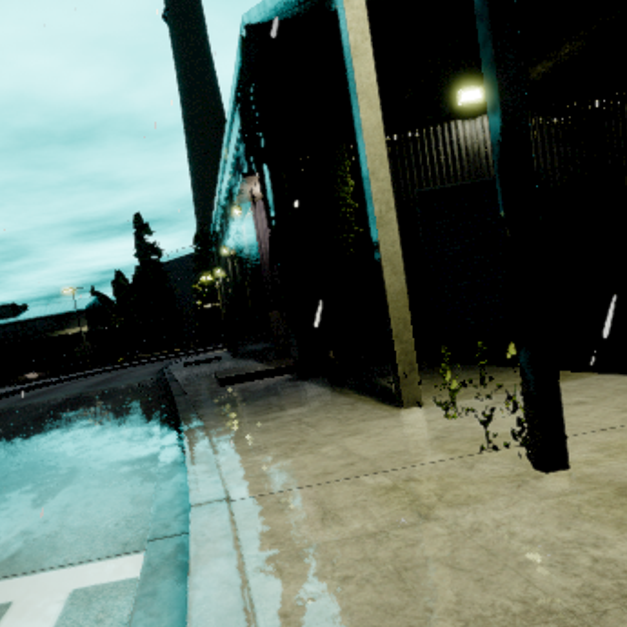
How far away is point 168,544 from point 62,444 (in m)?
7.66

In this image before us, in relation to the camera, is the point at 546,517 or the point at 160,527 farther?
the point at 160,527

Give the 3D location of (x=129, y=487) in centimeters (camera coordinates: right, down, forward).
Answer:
(-219, 208, 648)

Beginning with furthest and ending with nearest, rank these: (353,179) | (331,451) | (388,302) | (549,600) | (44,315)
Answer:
(44,315) → (353,179) → (388,302) → (331,451) → (549,600)

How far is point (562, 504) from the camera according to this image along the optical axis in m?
3.60

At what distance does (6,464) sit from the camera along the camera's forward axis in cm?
944

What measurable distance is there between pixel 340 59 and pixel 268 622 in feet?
43.4

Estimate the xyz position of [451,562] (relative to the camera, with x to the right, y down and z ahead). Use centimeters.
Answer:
(70, 129, 297)

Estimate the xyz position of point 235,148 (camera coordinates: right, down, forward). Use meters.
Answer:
(-2.71, -5.30, 19.94)

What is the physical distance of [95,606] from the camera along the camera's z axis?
345 centimetres

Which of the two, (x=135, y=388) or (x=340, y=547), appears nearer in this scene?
(x=340, y=547)

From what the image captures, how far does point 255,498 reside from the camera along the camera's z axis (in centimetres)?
452

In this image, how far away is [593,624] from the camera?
7.51 feet

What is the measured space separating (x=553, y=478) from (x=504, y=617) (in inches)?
74.2

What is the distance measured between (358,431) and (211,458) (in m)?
1.68

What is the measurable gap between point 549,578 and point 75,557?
3570 mm

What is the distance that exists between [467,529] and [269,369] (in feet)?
38.9

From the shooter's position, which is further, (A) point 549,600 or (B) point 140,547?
(B) point 140,547

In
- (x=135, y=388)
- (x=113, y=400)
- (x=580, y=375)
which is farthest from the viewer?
(x=135, y=388)

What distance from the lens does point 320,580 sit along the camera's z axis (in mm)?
2914

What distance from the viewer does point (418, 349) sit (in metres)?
13.9

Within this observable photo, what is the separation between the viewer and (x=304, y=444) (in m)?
6.28

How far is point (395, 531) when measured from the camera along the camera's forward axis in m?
3.47
